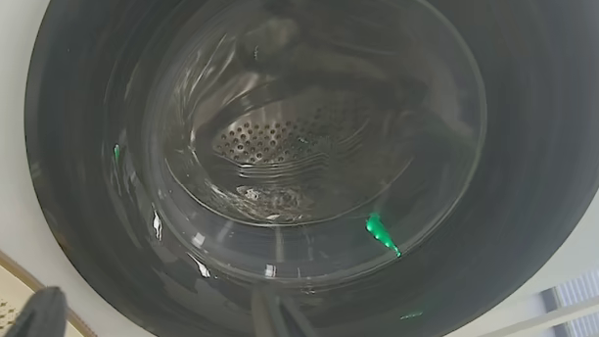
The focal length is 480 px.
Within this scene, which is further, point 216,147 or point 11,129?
point 216,147

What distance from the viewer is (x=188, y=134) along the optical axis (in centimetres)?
45.5

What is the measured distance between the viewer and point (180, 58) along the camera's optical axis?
38.6 centimetres

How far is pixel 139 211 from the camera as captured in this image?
424 millimetres

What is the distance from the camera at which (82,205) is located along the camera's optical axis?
39.5 centimetres

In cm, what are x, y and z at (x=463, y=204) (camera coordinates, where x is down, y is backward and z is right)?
(3.3, -47.4, 14.0)

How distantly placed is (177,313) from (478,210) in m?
0.292

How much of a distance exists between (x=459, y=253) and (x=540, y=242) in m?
0.065

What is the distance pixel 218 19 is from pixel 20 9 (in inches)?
5.92

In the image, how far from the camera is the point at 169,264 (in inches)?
17.81

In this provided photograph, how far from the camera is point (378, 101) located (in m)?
0.467

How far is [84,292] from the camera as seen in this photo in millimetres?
487

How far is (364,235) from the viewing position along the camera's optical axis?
20.38 inches

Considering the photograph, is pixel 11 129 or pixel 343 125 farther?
pixel 343 125

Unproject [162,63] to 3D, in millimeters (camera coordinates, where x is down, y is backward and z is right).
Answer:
(-84, -378, -106)

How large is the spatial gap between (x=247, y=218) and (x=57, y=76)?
250mm

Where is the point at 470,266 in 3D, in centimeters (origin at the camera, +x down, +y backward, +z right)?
(9.2, -49.1, 15.3)

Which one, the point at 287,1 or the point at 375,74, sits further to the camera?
the point at 375,74

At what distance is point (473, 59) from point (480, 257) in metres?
0.180

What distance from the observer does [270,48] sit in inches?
16.78

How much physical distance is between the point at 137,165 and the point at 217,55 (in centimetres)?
11.7
